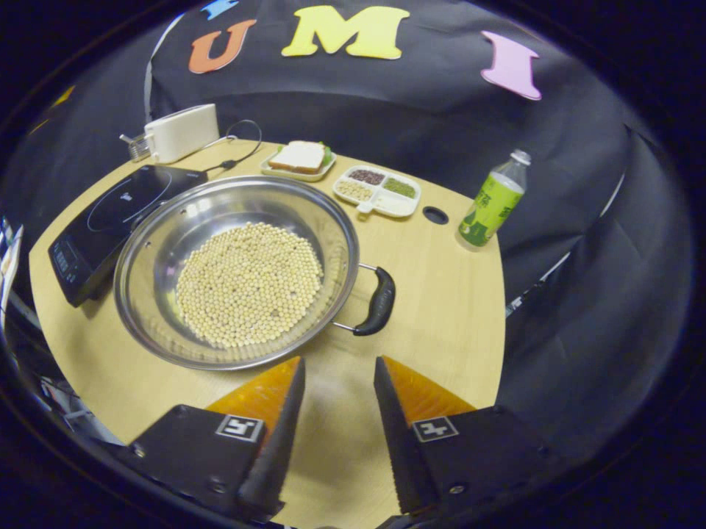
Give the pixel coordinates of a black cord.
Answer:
[228, 164]

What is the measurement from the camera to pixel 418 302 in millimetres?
293

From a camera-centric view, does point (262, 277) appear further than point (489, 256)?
No

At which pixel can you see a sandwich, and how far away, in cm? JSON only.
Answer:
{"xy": [299, 156], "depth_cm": 45.0}

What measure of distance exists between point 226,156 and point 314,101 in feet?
1.022

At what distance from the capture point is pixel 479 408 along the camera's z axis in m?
0.198

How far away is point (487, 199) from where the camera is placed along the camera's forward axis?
30.3 cm

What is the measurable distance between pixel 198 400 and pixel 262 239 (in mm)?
239

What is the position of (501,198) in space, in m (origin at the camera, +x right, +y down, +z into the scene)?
(0.219, -0.110, 0.286)

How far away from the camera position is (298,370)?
0.410 ft

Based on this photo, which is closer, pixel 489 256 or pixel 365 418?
pixel 365 418

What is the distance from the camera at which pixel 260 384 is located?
0.332 feet

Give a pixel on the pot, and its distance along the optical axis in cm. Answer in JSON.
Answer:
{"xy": [238, 272], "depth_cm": 26.2}

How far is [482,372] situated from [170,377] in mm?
364

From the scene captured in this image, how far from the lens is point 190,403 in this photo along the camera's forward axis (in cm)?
15.5

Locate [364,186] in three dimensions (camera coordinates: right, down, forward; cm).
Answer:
(2.4, -17.7, 44.5)

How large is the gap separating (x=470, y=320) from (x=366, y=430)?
0.669 feet

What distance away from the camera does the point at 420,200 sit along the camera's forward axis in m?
0.465

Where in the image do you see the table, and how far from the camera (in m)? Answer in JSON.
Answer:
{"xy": [440, 293], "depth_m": 0.308}

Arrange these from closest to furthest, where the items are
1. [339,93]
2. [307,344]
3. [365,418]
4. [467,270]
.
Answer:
[365,418]
[307,344]
[467,270]
[339,93]

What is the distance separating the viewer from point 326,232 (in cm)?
26.7
